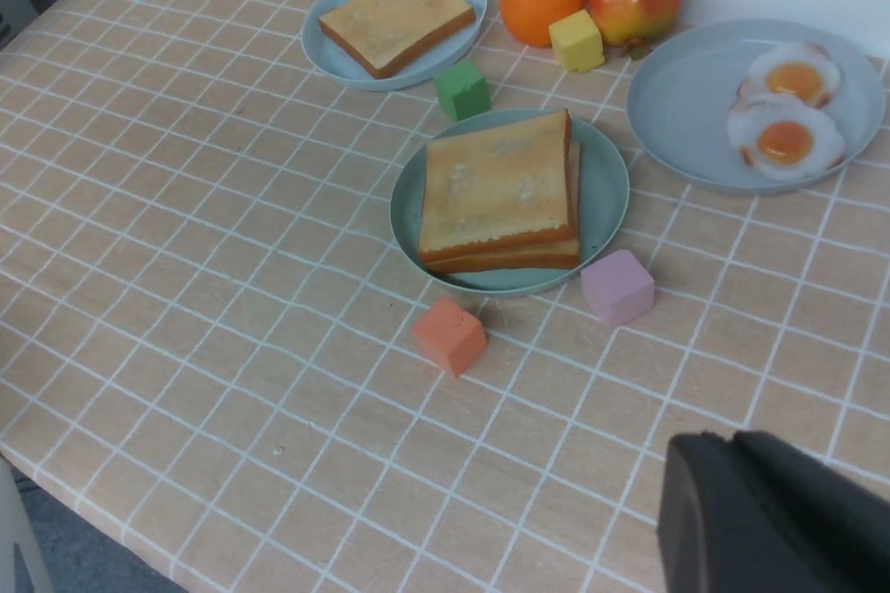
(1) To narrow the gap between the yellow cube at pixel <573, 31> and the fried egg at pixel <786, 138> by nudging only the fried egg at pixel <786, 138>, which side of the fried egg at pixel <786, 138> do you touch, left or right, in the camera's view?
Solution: Right
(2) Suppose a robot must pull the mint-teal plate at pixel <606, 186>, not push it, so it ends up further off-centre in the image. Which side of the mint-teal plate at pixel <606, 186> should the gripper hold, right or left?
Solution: Right
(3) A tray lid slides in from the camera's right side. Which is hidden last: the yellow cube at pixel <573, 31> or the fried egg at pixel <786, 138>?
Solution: The yellow cube
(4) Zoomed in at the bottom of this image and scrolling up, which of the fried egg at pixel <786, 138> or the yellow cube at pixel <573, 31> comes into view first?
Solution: The fried egg
